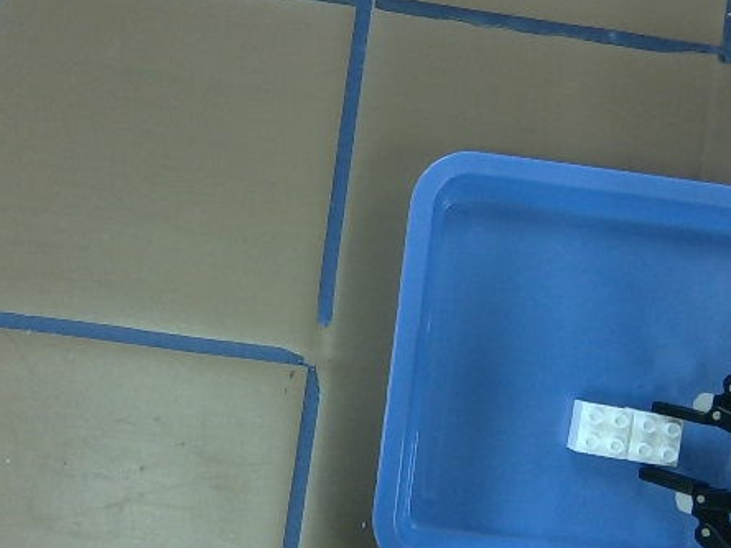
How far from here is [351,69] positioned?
1.599 ft

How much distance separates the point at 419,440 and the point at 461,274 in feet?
0.35

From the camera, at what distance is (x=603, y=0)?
491 millimetres

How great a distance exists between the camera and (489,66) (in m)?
0.49

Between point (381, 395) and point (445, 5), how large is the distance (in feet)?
0.81

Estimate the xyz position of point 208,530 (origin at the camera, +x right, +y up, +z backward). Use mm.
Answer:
(-97, -159, -471)

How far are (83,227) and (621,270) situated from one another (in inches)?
13.38

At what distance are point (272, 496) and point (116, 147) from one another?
23.6cm

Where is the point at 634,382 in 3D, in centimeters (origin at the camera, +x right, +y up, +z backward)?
(16.9, -6.8, -47.8)

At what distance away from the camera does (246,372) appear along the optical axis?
47.7 cm

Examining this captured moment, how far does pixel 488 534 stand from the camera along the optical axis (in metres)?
0.47

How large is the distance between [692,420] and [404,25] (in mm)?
293

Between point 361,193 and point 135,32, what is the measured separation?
0.556ft

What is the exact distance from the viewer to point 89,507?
1.546 feet

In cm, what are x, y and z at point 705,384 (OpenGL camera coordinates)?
(21.3, -6.9, -47.7)

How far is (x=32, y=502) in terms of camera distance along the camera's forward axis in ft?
1.54

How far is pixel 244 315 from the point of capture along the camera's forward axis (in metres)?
0.48

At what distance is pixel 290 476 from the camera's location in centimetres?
47.5
